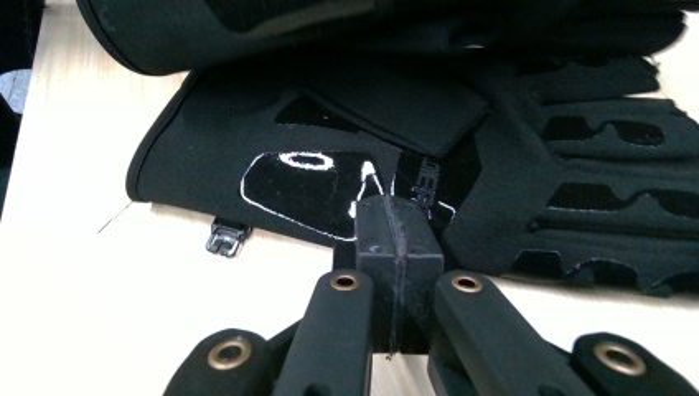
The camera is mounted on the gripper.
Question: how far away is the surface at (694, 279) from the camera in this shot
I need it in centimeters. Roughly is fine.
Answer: The camera is 10 cm from the surface at (694, 279).

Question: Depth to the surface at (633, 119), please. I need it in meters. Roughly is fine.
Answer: Maybe 0.13 m.

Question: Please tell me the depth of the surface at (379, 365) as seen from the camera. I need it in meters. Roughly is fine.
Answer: 0.08 m.

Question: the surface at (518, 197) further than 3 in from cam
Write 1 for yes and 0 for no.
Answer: 1

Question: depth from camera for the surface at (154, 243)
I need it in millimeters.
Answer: The camera is 132 mm from the surface at (154, 243).

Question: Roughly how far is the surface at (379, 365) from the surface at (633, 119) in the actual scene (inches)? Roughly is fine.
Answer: Roughly 5 in in a straight line.

